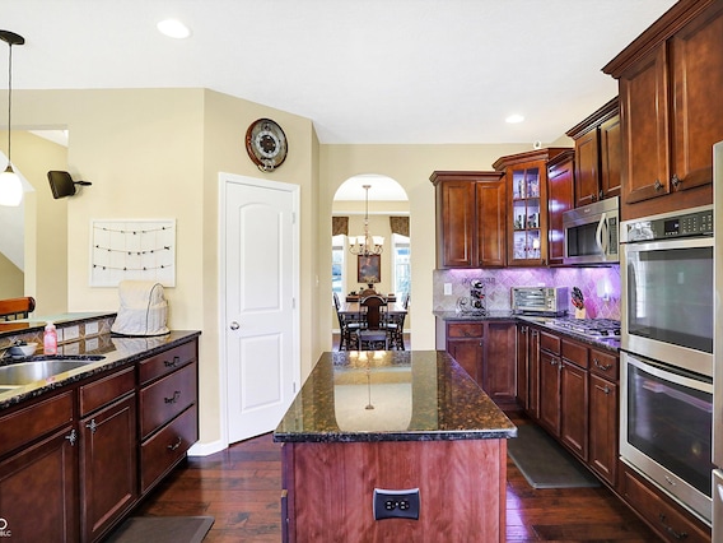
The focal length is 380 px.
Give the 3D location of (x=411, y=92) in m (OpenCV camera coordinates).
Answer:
(0.41, -1.45, 3.07)

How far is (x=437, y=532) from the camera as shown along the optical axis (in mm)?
1088

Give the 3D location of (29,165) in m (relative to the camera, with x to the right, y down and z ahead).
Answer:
(-3.55, -1.14, 4.25)

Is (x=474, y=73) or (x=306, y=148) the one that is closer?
(x=474, y=73)

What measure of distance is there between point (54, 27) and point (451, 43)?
2.40m

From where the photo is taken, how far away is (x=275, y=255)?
11.2 ft

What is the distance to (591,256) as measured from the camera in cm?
281

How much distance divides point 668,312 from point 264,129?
10.3 feet

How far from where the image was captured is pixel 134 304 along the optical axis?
8.83 feet

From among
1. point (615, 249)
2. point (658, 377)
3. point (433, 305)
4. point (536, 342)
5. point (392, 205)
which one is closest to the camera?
point (658, 377)

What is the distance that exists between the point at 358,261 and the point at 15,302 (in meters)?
6.77

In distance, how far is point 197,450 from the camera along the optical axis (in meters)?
2.96

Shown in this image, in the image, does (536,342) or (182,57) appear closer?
(182,57)

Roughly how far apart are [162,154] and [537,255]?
3.47 meters

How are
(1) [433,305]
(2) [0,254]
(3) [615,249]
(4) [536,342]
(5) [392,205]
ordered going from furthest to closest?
1. (5) [392,205]
2. (2) [0,254]
3. (1) [433,305]
4. (4) [536,342]
5. (3) [615,249]

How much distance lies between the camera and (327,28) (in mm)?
2281

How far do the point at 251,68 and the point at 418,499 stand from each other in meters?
2.83

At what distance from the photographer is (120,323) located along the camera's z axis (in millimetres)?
2723

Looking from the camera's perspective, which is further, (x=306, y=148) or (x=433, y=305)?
(x=433, y=305)

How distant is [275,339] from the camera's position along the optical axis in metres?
3.40

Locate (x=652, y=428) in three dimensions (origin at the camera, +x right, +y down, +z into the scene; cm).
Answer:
(143, 77, 181)

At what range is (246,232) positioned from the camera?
3234 millimetres

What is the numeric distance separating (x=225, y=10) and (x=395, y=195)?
593cm
